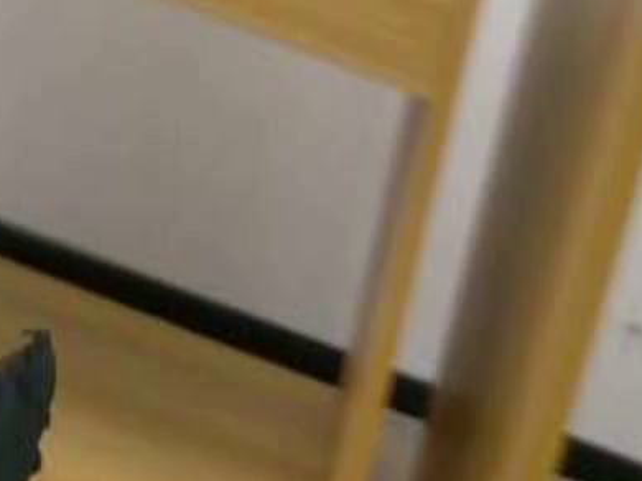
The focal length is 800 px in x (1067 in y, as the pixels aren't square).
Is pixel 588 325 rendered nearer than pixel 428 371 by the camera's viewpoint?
Yes

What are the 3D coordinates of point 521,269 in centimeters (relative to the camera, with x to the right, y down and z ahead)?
(15.0, 1.7, 60.3)

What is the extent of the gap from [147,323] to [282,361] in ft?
1.019

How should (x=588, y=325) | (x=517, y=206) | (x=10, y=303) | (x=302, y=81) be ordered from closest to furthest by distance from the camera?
(x=588, y=325), (x=517, y=206), (x=10, y=303), (x=302, y=81)

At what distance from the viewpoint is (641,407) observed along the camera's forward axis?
1.231 m

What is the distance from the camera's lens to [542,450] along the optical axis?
512mm

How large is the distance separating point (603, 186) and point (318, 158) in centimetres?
72.6

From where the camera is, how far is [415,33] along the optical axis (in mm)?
528

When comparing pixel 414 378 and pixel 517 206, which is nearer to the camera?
pixel 517 206

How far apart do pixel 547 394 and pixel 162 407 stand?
1.404 feet

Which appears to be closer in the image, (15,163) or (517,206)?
(517,206)

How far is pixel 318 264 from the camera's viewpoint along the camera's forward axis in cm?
120.9

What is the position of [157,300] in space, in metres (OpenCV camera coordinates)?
(-0.250, 0.071, 1.225)

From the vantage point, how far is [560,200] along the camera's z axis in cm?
54.2

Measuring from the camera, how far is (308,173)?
46.84 inches

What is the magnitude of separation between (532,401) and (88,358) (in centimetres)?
50.4

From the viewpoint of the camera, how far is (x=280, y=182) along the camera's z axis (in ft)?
3.920

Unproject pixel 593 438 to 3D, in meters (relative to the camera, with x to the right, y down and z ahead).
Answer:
(0.429, 0.235, 1.241)

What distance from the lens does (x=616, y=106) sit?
479mm

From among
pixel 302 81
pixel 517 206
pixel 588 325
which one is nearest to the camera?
pixel 588 325

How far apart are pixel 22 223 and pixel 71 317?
1.225 feet

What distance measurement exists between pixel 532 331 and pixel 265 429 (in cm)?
37.8

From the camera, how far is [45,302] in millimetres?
924
